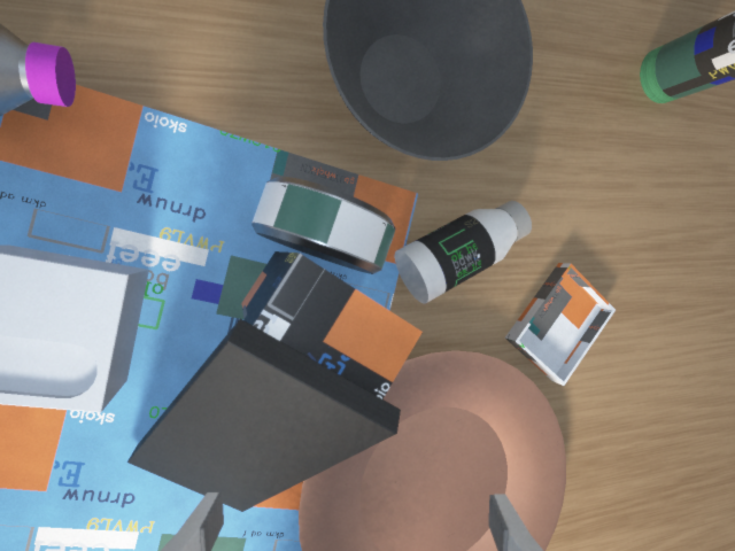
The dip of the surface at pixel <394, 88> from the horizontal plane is 0 deg.
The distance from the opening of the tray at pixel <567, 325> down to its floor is 1.2 centimeters.
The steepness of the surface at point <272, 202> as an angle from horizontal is 59 deg.
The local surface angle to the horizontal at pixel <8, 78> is 48 deg.
